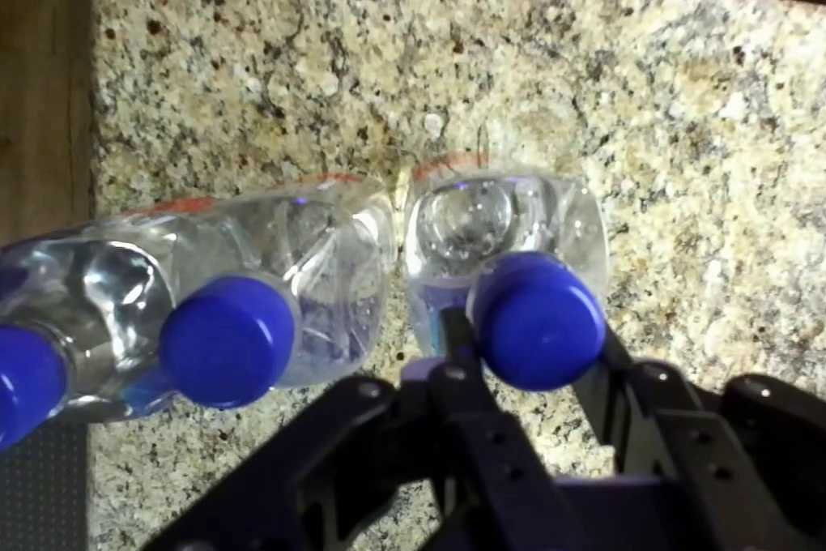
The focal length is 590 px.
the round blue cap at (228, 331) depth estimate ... 14 cm
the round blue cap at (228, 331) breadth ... 3 cm
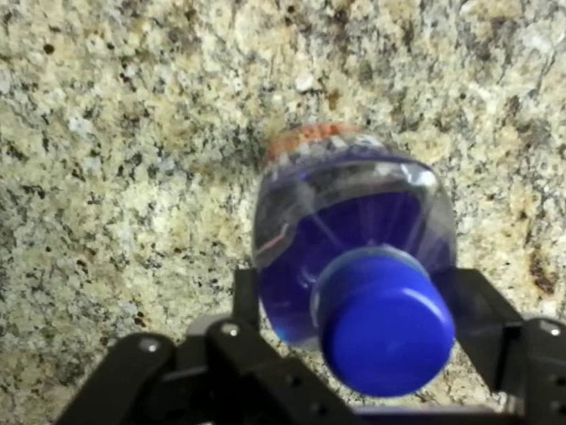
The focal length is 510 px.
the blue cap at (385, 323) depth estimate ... 12 cm
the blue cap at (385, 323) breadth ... 3 cm
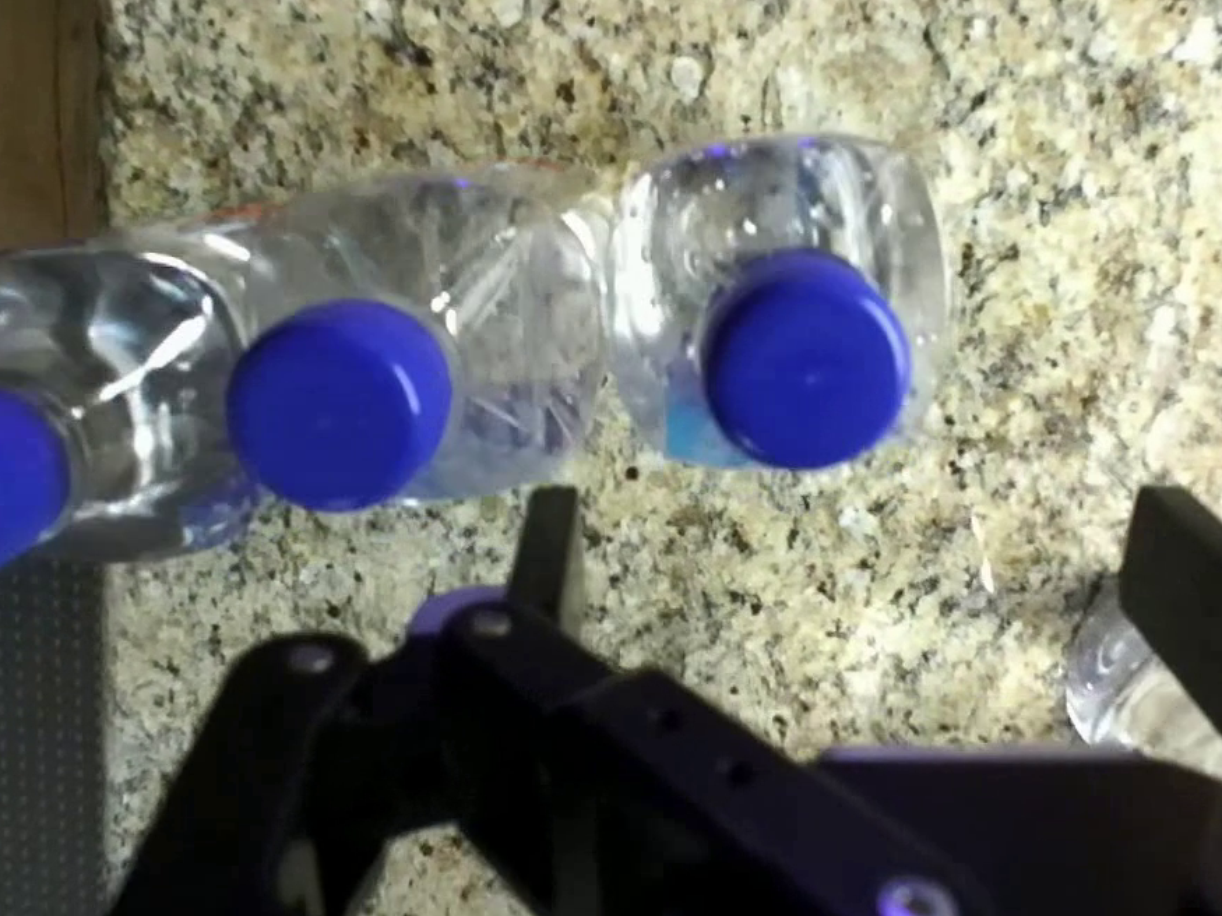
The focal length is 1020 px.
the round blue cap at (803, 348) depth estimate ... 14 cm
